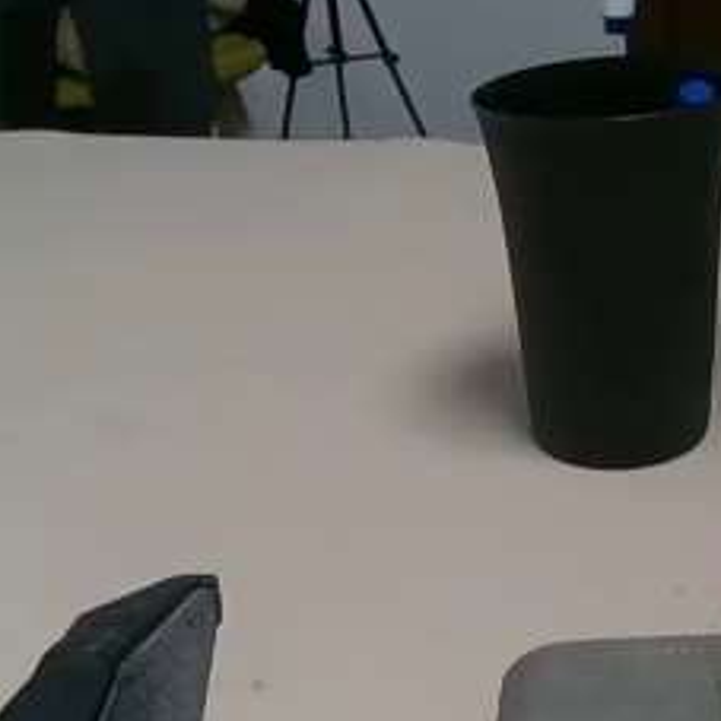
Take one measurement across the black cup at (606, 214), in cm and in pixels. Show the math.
Physical span ~ 13.3 cm
Opposite edges: (606, 58), (606, 465)
Span in the image = 465 - 58 = 407 px
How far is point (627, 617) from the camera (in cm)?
33.5
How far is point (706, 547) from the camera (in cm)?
35.9
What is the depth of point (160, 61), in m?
1.552
